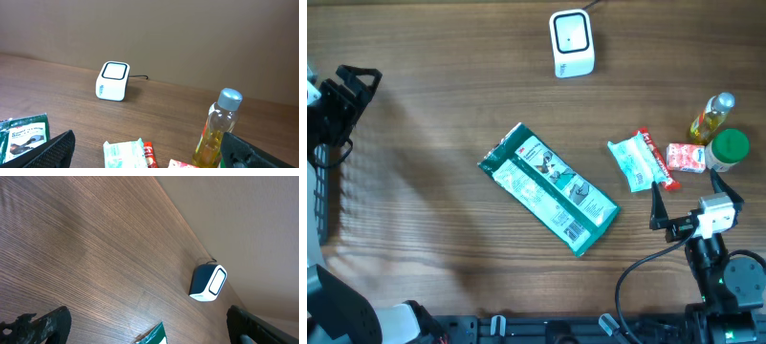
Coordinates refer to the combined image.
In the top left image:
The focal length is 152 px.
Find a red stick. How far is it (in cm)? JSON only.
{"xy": [149, 154], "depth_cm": 29.7}
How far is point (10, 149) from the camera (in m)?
0.271
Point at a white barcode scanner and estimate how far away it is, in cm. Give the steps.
Pixel: (113, 81)
Edges: (97, 78), (127, 82)
Apparent size = √((127 - 97)² + (82 - 78)²) = 30 px
Physical size ≈ 9.1 cm
Depth = focal length × physical size / apparent size = 152 × 9.1 / 30 = 46.1 cm
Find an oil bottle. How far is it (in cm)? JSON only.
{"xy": [217, 130], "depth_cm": 24.0}
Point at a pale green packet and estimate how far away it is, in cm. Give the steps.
Pixel: (122, 153)
Edges: (104, 156), (144, 152)
Apparent size = √((144 - 104)² + (156 - 152)²) = 40 px
Physical size ≈ 7.1 cm
Depth = focal length × physical size / apparent size = 152 × 7.1 / 40 = 27.0 cm
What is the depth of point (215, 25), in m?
0.519
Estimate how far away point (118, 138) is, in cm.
33.5
